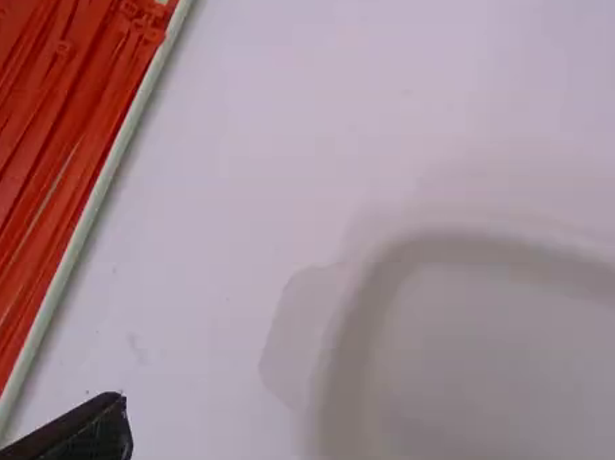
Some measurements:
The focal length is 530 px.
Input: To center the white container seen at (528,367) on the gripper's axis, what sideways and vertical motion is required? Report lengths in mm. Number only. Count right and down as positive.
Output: 69, 99
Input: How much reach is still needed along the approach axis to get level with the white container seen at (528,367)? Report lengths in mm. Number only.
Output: 128
